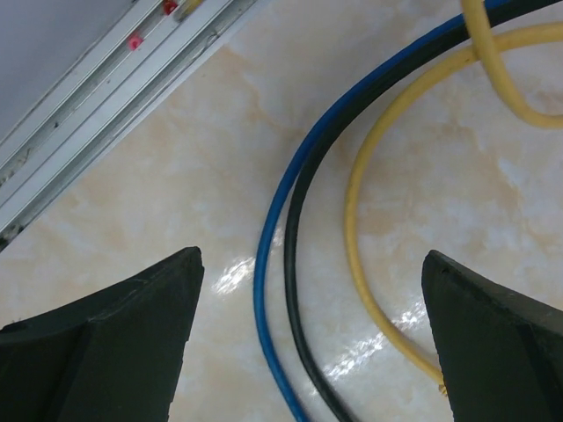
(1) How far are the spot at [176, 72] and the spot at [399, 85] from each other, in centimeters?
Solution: 11.3 centimeters.
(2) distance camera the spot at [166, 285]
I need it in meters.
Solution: 0.118 meters.
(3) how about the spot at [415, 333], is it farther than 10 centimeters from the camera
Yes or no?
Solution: Yes.
